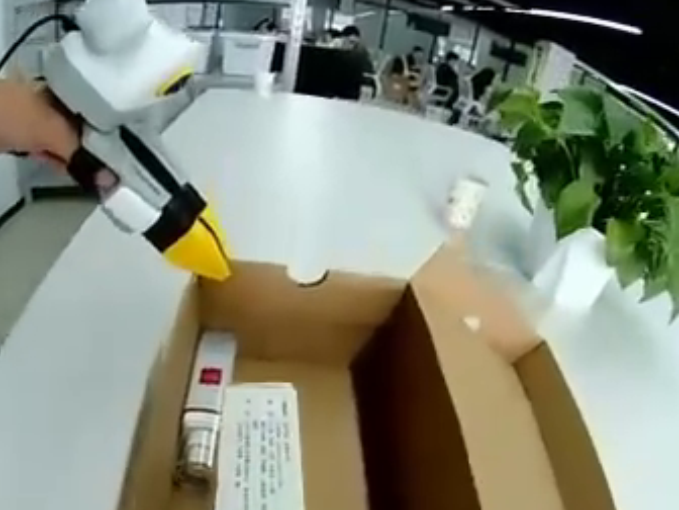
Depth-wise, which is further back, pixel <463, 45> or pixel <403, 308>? Pixel <463, 45>
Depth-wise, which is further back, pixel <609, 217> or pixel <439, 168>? Pixel <439, 168>
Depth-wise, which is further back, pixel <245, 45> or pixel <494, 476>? Pixel <245, 45>
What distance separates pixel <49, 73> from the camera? 18.8 cm
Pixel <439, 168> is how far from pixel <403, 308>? 75.0 cm
